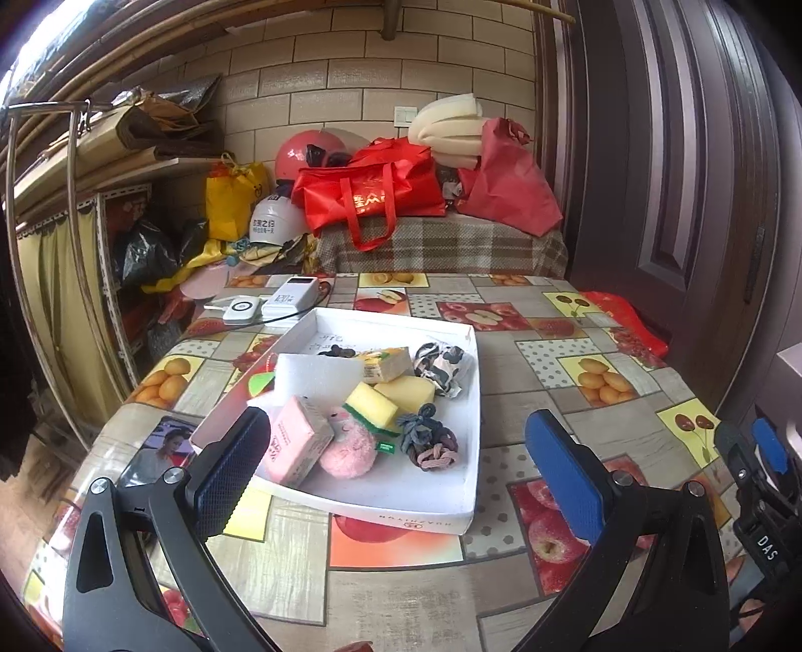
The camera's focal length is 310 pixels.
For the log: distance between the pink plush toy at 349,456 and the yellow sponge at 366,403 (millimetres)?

46 millimetres

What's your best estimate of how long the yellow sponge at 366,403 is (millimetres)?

53 millimetres

